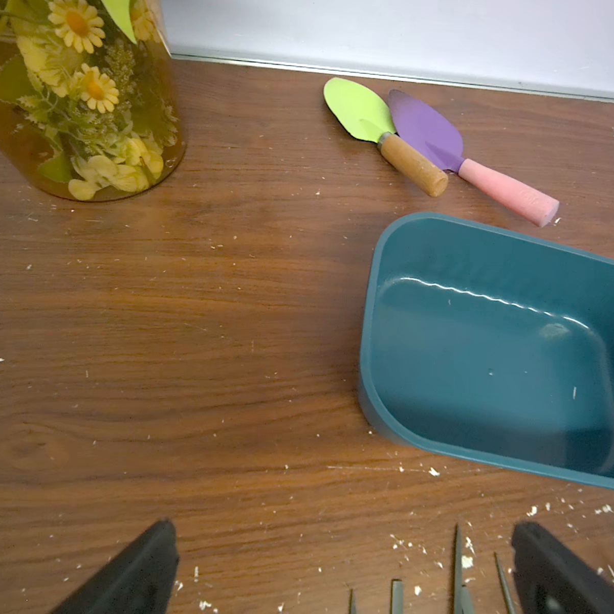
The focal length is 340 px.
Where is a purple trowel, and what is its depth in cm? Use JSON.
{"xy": [429, 133], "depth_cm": 38.5}
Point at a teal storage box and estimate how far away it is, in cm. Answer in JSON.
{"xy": [528, 356], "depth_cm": 29.9}
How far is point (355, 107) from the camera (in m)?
0.385
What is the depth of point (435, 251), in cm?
28.5
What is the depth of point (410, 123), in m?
0.382
